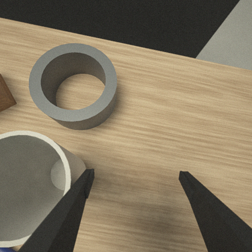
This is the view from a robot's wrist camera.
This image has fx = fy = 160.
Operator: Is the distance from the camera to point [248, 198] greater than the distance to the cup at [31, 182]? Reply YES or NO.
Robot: YES
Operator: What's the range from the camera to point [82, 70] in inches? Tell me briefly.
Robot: Close to 9.1 inches.
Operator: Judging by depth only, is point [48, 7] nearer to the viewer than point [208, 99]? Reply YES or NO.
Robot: NO
